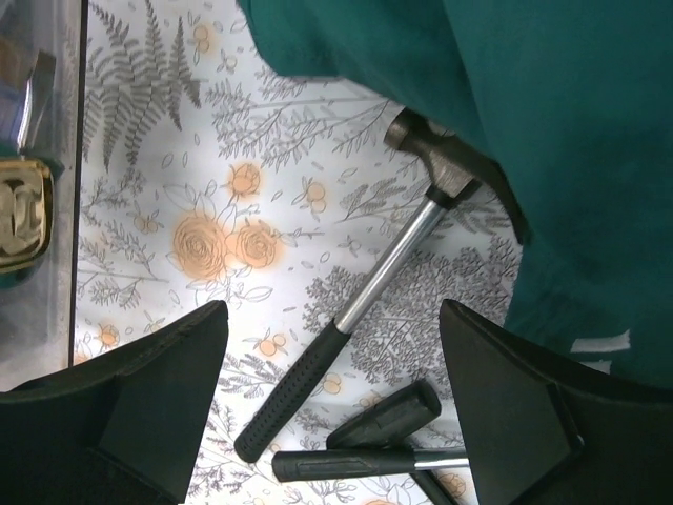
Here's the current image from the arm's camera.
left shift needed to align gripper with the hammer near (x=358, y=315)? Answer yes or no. No.
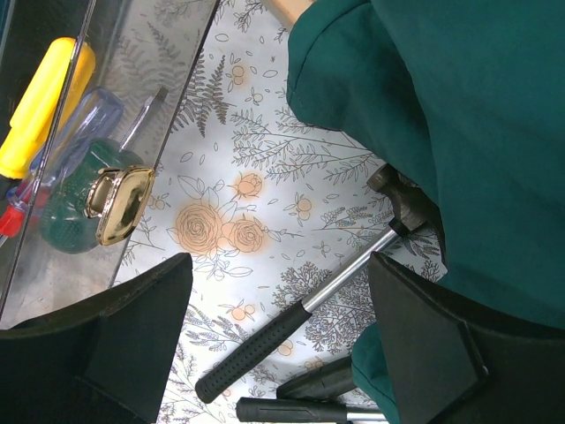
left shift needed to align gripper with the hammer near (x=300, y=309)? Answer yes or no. No.
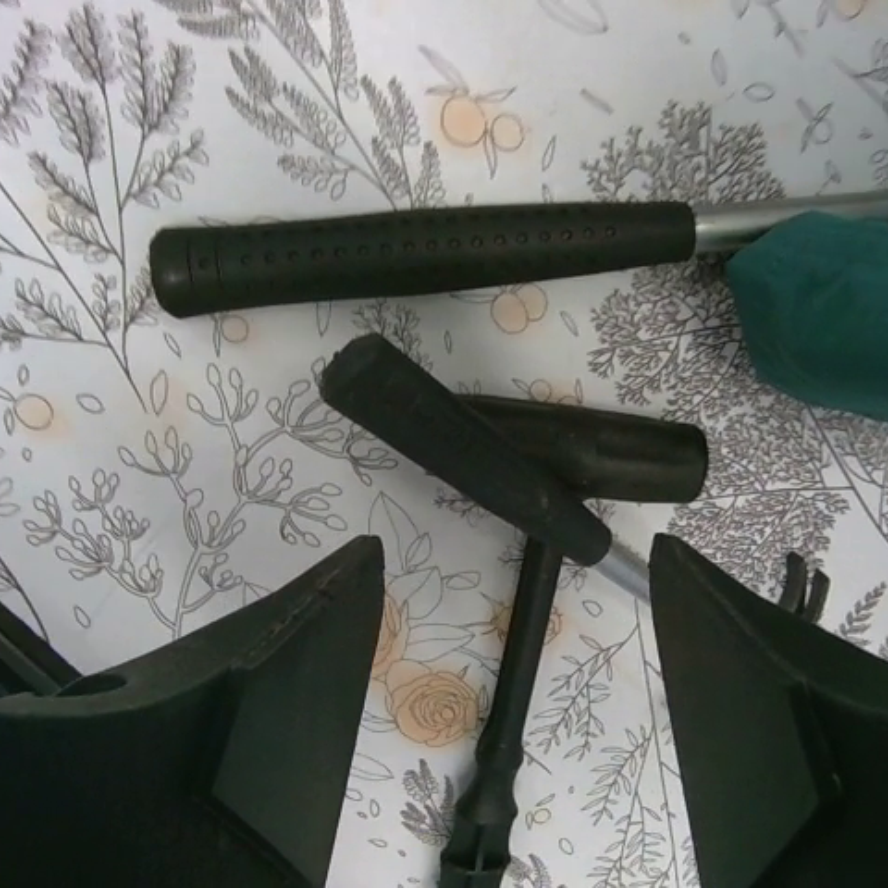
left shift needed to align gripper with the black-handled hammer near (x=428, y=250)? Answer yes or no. Yes.
